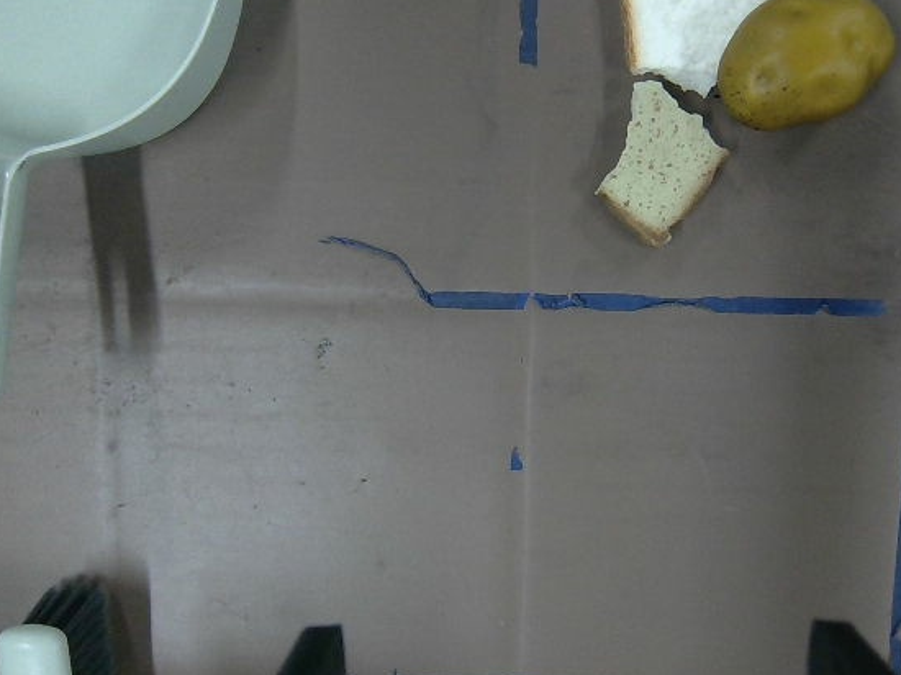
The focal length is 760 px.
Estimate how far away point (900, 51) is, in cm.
43.4
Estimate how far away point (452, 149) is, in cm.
43.8
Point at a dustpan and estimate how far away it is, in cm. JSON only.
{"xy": [105, 59], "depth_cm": 43.0}
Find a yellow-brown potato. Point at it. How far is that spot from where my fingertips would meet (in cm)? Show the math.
Where the fingertips would meet: pixel (573, 641), depth: about 16.0 cm
Yellow-brown potato: pixel (811, 51), depth: about 38.4 cm
Forward = object depth - fingertip depth = 38.4 - 16.0 = 22.4 cm
Right of the fingertips: about 13.7 cm
Down from the fingertips: about -21.7 cm
Distance = sqrt(forward^2 + right^2 + down^2) = sqrt(22.4^2 + 13.7^2 + (-21.7)^2) = 34.1 cm
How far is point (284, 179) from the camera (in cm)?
43.9
